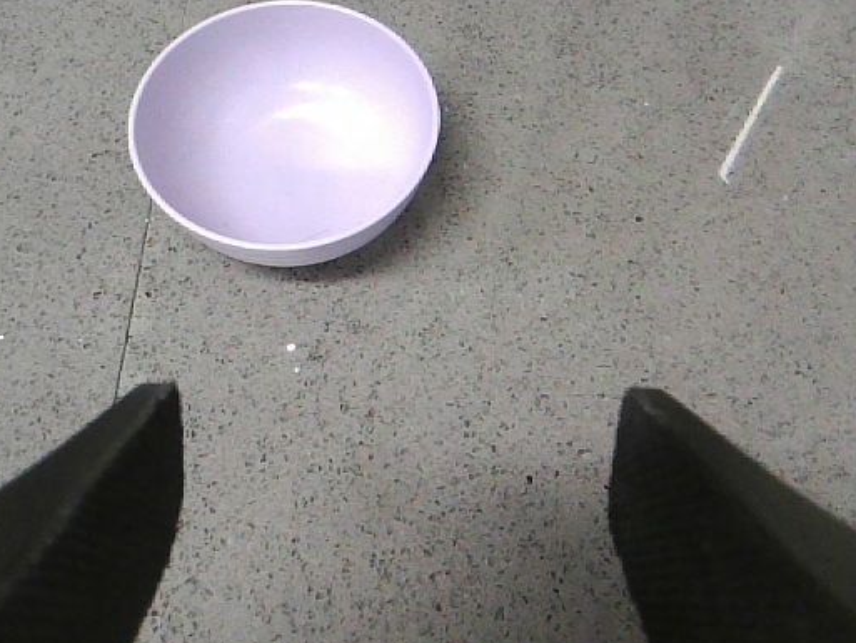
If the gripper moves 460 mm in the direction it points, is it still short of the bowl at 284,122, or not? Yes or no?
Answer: No.
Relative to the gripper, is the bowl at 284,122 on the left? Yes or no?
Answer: Yes.
